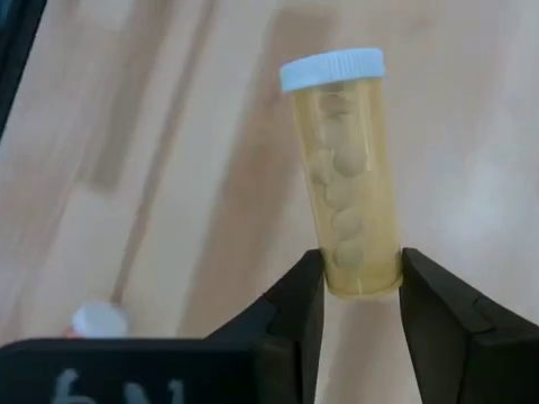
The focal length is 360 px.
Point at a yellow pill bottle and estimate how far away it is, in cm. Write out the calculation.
Location: (332, 79)
Edge pixels: (330, 51), (351, 296)
Apparent size = sqrt((351 - 330)^2 + (296 - 51)^2) = 246 px
Real size: about 6.6 cm
Distance from the camera = focal length * real size / apparent size = 360 * 6.6 / 246 = 9.7 cm
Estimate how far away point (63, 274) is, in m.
0.210
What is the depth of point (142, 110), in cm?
21.5
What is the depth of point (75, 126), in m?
0.217
